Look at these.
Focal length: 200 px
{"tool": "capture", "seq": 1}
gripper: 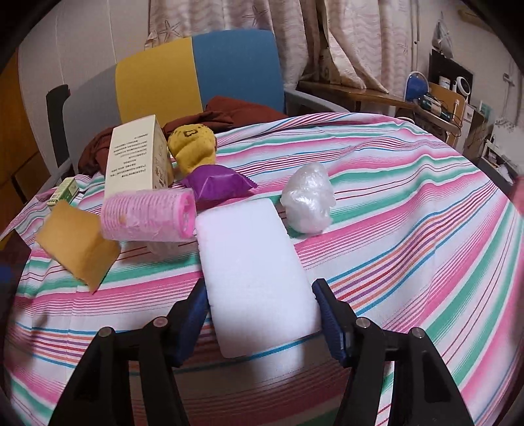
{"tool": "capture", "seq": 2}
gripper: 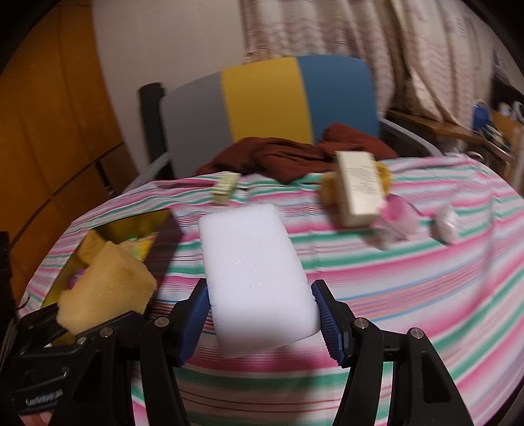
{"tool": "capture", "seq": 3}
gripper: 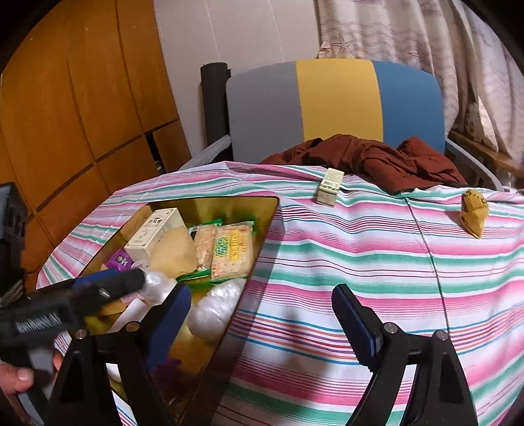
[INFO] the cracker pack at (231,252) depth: 0.238 m
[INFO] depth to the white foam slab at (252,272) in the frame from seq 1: 0.111 m
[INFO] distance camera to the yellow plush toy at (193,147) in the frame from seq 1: 0.191 m
